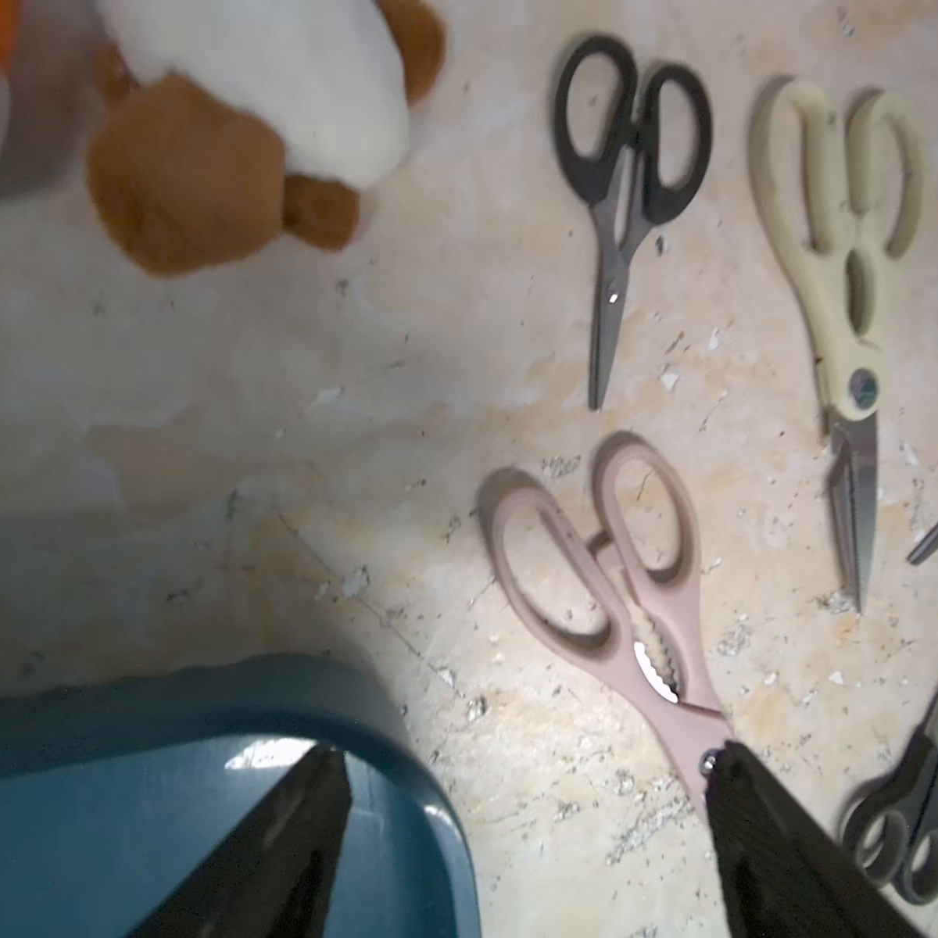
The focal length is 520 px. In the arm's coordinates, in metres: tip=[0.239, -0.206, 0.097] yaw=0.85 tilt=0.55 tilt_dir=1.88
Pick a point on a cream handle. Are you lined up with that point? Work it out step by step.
Cream handle: pixel (839, 167)
Spot straight below the gripper: (461, 631)
Gap right in the image: about 0.155 m
Gap up in the image: about 0.168 m
Image right, in the arm's axes = (cos(yaw), sin(yaw)) = (cos(0.85), sin(0.85)) = (0.660, 0.751)
Image up, in the arm's axes = (-sin(yaw), cos(yaw)) = (-0.751, 0.660)
Move = gap right * image right + gap up * image up = 0.155 * (0.660, 0.751) + 0.168 * (-0.751, 0.660) = (-0.024, 0.227) m
New position = tip + move = (0.239, -0.206) + (-0.024, 0.227) = (0.215, 0.021) m
Distance to move = sqrt((-0.024)^2 + 0.227^2) = 0.228 m
Lined up (within 0.02 m)? 0.228 >= 0.02, so no
